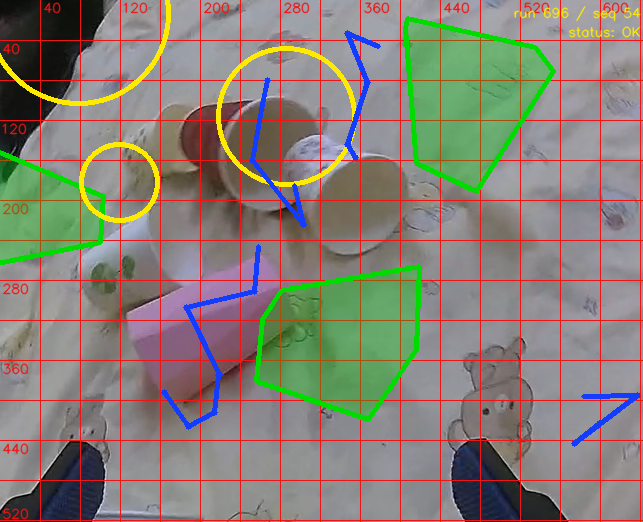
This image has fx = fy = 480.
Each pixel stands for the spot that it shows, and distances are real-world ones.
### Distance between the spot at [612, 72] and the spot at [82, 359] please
0.49 m

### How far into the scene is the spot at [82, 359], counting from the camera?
0.36 m

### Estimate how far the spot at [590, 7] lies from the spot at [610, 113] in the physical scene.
0.17 m

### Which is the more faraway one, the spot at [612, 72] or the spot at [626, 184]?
The spot at [612, 72]

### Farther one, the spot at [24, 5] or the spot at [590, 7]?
The spot at [24, 5]

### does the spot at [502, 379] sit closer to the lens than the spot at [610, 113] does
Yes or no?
Yes

